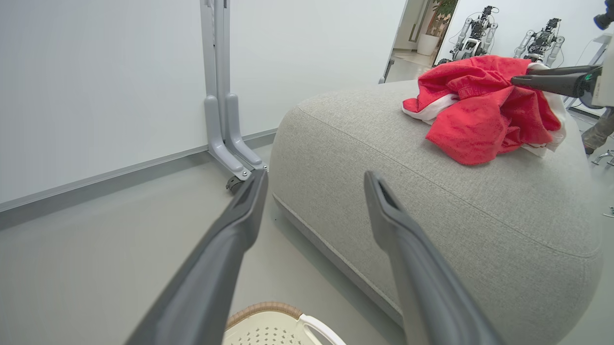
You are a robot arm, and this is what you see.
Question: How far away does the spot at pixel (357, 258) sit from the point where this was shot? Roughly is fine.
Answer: approx. 42 cm

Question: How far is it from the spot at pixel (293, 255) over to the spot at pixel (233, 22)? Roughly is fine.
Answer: approx. 63 cm

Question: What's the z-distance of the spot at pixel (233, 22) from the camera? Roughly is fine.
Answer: approx. 63 cm

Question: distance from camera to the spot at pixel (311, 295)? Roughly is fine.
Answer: approx. 51 cm

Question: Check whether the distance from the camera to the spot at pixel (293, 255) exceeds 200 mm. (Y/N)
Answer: Y

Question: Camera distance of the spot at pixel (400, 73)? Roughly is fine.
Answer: approx. 307 cm

